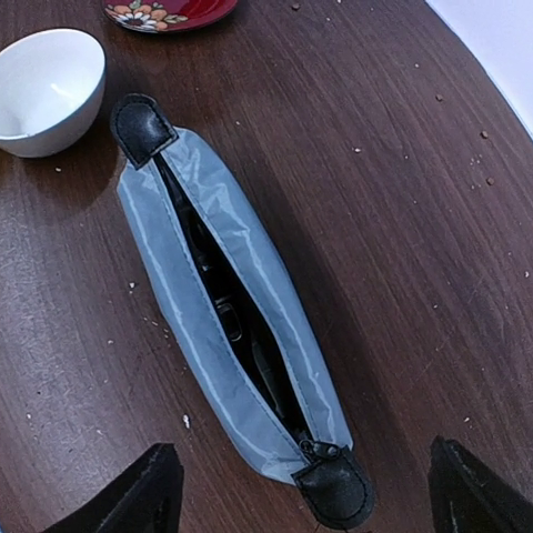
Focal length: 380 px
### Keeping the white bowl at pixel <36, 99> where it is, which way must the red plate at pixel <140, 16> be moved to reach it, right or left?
Left

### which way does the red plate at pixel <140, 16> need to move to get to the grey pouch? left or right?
Right

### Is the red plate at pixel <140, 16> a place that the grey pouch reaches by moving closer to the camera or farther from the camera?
Farther

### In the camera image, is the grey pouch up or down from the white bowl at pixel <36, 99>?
Down

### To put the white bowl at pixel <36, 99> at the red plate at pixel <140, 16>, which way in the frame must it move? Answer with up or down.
Up

